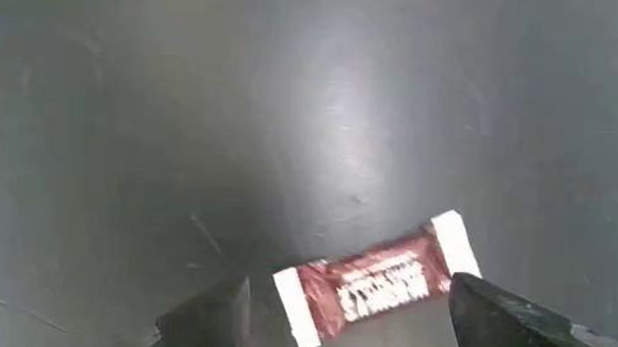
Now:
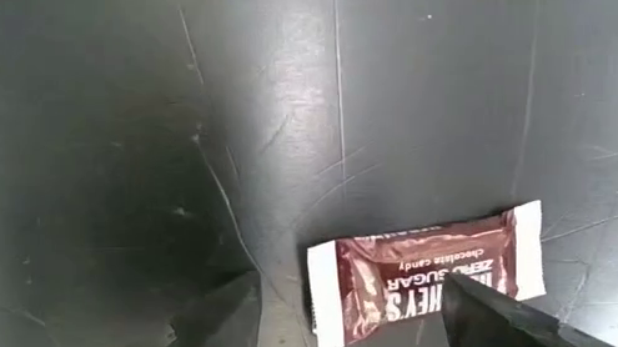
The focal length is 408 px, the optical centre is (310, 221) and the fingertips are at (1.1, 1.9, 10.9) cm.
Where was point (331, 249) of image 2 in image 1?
[293, 273]
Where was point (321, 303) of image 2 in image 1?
[292, 313]
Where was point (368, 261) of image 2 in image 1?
[323, 278]
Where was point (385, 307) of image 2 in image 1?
[342, 311]
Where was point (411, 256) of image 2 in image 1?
[355, 269]
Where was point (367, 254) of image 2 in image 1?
[321, 273]
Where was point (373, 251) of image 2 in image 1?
[325, 270]
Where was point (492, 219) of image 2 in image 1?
[414, 232]
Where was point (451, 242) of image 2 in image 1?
[386, 254]
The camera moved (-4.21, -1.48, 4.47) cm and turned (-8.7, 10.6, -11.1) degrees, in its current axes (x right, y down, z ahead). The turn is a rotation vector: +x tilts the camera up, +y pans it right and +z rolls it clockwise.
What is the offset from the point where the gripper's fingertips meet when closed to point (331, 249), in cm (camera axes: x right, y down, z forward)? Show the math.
Match in image 1: (293, 273)
Lens distortion: small
With the camera's turn undone = (293, 273) rotated by (8.7, -10.6, 11.1) degrees = (213, 200)
Disparity in x = 213 - 331 = -118 px
Pixels from centre = 213 - 310 = -97 px
Depth = (focal length · move right - pixels from centre · move ahead) / disparity = (408 · (-4.21) - (-97) · 4.47) / (-118) = (-1717.68 - (-433.59)) / (-118) = -1284.09 / (-118) = 10.9 cm
Right of the camera = (x - centre x) · depth / focal length = (331 - 310) · 10.9 / 408 = 0.6 cm
Down from the camera = (y - centre y) · depth / focal length = (249 - 221) · 10.9 / 408 = 0.7 cm
Offset = (right, down, depth) - fingertips = (0.6, 0.7, 10.9) - (1.1, 1.9, 10.9) = (-0.5, -1.2, 0.0) cm
Between the fingers? maybe
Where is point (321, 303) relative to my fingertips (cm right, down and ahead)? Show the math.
Match in image 1: (292, 313)
Lens distortion: small
With the camera's turn undone = (292, 313) rotated by (8.7, -10.6, 11.1) degrees = (205, 239)
Disparity in x = 205 - 321 = -116 px
Pixels from centre = 205 - 310 = -105 px
Depth = (focal length · move right - pixels from centre · move ahead) / disparity = (408 · (-4.21) - (-105) · 4.47) / (-116) = (-1717.68 - (-469.35)) / (-116) = -1248.33 / (-116) = 10.8 cm
Right of the camera = (x - centre x) · depth / focal length = (321 - 310) · 10.8 / 408 = 0.3 cm
Down from the camera = (y - centre y) · depth / focal length = (303 - 221) · 10.8 / 408 = 2.2 cm
Offset = (right, down, depth) - fingertips = (0.3, 2.2, 10.8) - (1.1, 1.9, 10.9) = (-0.8, 0.3, -0.1) cm
Between the fingers? yes
